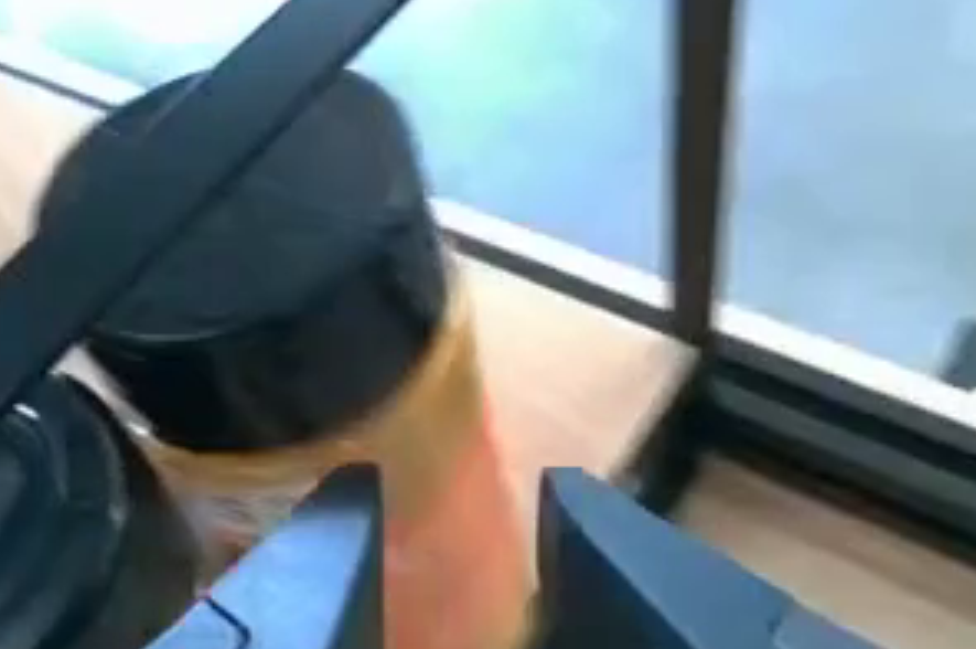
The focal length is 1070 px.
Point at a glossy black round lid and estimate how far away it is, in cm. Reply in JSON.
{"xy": [266, 336], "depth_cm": 12.5}
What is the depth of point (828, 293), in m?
1.216
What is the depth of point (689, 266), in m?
0.206
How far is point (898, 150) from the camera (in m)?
1.325
